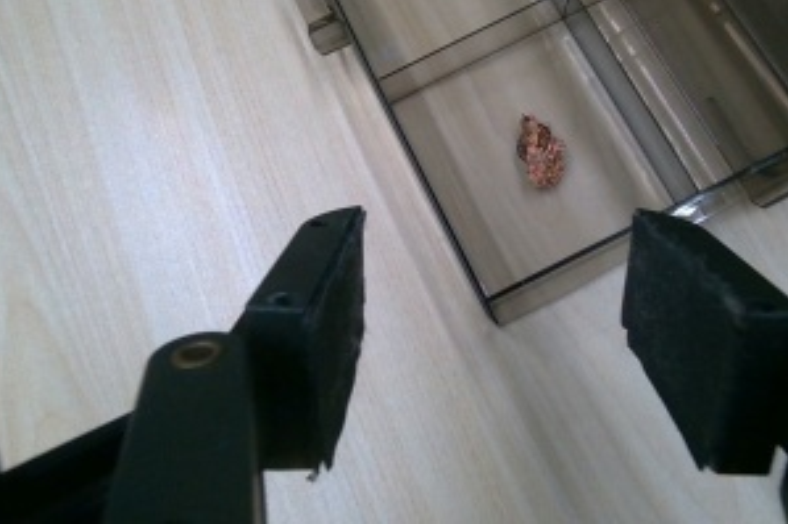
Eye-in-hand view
Along the camera's viewing axis, the small coppery trinket is 0.17 metres out.
